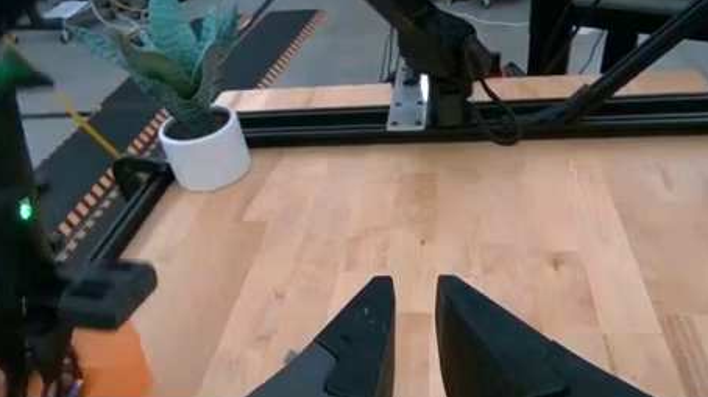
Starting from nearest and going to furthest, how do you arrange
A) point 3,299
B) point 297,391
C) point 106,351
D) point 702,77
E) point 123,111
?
point 297,391, point 3,299, point 106,351, point 702,77, point 123,111

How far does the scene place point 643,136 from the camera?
0.62 m

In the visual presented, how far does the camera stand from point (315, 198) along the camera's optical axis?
61.3cm

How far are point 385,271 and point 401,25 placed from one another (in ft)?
0.85

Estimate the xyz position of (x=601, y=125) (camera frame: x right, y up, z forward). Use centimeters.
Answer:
(31.3, 9.3, 63.1)

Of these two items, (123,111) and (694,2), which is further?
(123,111)

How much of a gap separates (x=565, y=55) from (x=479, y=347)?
0.92 m

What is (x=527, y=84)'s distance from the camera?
0.76 metres

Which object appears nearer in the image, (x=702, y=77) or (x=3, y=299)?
(x=3, y=299)

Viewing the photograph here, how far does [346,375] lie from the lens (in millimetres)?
64

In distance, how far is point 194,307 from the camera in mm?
498

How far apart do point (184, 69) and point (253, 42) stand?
3.26 meters

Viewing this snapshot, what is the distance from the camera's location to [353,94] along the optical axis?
2.629ft

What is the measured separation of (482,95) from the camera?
2.386ft

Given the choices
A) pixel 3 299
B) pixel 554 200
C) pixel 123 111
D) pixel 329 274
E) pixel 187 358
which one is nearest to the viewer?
pixel 3 299

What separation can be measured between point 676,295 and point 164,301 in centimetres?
48.3

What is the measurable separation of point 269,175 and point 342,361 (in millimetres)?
611

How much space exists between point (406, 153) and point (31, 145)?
287.8 centimetres

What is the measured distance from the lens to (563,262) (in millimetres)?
479

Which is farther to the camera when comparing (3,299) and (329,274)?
(329,274)

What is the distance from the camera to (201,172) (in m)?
0.64

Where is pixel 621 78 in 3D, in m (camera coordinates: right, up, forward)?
(0.318, 0.143, 0.594)

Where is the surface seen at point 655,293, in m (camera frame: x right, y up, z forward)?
(0.269, -0.085, 0.436)
